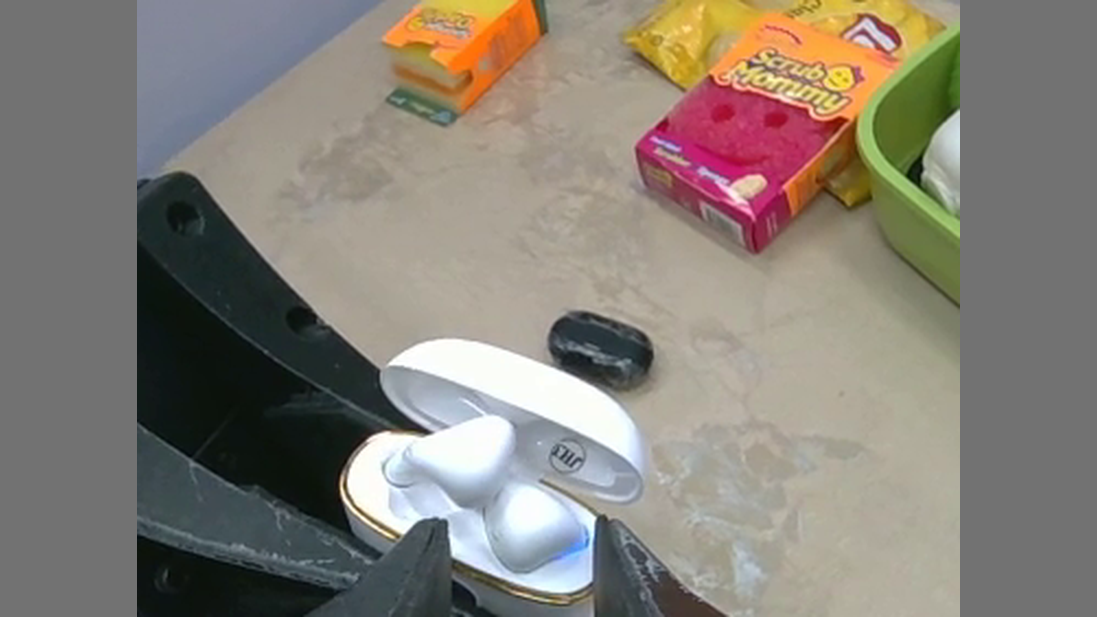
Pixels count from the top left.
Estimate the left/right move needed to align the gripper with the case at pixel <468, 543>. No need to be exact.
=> Left 9 millimeters.
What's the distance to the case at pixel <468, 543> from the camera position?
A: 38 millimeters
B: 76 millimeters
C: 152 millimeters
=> C
